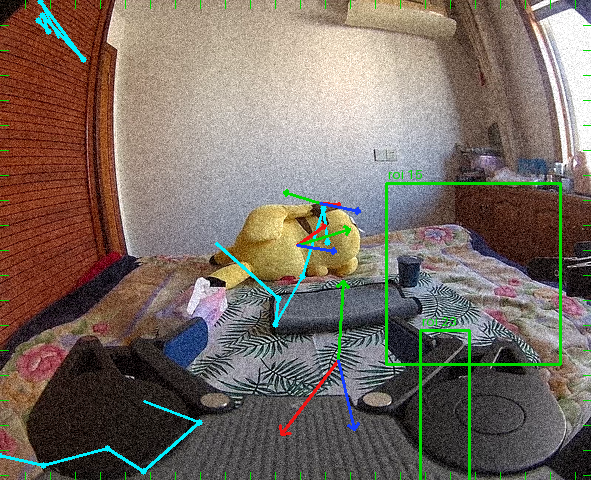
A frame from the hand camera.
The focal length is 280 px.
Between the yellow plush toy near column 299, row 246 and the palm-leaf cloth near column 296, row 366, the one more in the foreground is the palm-leaf cloth.
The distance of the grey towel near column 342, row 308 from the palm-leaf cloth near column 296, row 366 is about 0.19 m.
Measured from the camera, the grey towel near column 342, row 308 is 0.55 m away.
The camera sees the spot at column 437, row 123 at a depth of 1.70 m.
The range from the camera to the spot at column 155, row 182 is 1.71 m.
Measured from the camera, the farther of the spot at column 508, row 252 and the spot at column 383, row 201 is the spot at column 383, row 201.
